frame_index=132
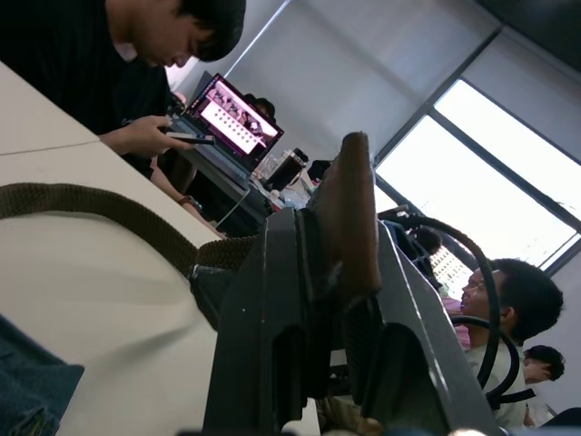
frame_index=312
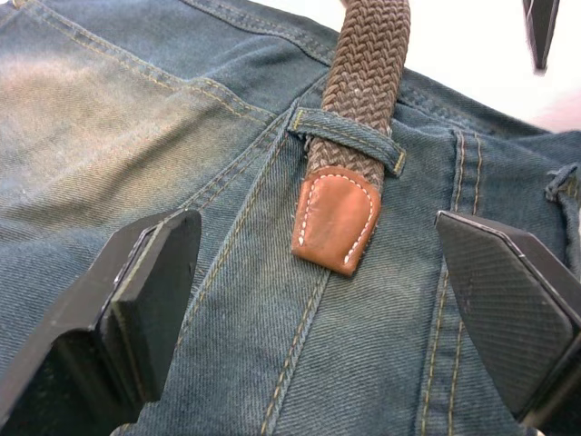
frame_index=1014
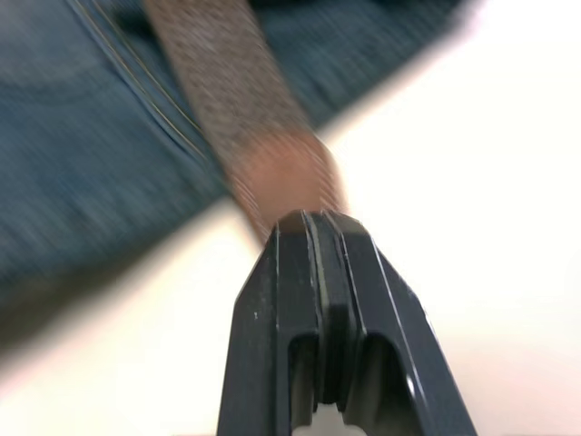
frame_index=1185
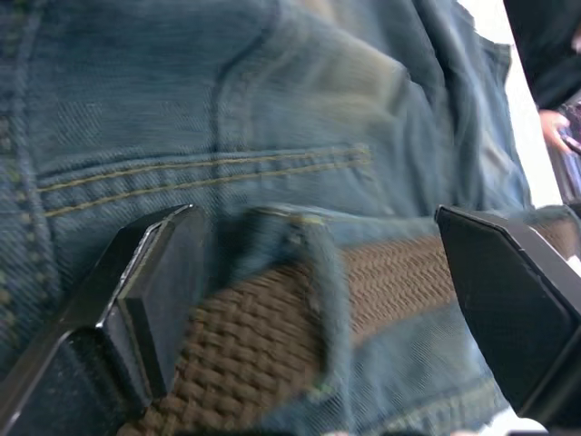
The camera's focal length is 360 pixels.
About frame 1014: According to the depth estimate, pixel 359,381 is 6 centimetres from the camera.
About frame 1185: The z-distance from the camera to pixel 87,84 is 9 centimetres.
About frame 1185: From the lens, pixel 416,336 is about 14 centimetres away.
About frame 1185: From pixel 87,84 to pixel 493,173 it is 26 centimetres.
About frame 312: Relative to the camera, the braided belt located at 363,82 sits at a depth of 15 centimetres.
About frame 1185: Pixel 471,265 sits 9 centimetres from the camera.
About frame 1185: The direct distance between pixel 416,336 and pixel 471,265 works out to 6 centimetres.
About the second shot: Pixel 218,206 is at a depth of 14 centimetres.
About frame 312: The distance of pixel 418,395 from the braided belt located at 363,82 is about 12 centimetres.
